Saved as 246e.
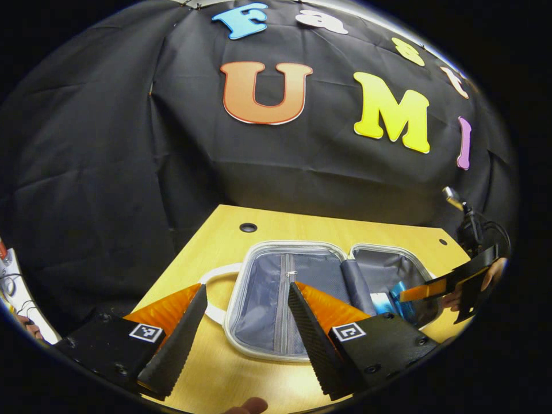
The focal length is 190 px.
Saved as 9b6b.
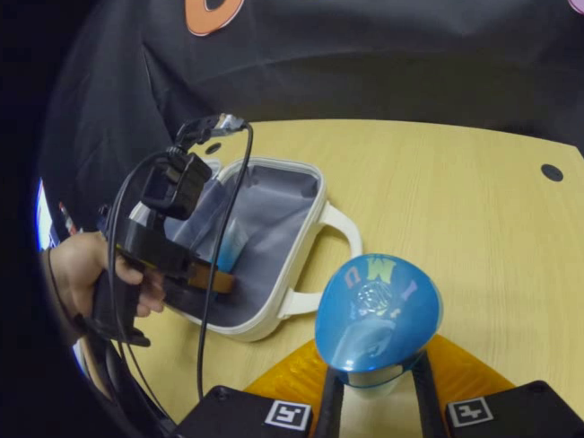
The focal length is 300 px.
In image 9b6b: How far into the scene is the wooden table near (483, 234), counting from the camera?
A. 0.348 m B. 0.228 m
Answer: A. 0.348 m
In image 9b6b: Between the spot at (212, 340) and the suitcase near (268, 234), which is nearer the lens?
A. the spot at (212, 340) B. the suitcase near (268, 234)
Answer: A. the spot at (212, 340)
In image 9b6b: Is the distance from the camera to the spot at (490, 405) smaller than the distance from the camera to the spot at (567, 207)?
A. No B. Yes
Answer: B. Yes
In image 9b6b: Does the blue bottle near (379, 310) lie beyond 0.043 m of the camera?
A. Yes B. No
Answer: A. Yes
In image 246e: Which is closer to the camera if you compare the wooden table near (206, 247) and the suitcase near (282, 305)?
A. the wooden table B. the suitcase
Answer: B. the suitcase
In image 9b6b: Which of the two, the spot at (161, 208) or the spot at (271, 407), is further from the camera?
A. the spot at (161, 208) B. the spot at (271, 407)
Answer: A. the spot at (161, 208)
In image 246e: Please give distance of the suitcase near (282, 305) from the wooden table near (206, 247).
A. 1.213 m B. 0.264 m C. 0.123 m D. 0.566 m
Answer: B. 0.264 m
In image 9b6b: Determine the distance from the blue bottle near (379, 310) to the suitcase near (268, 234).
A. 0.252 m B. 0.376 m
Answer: B. 0.376 m
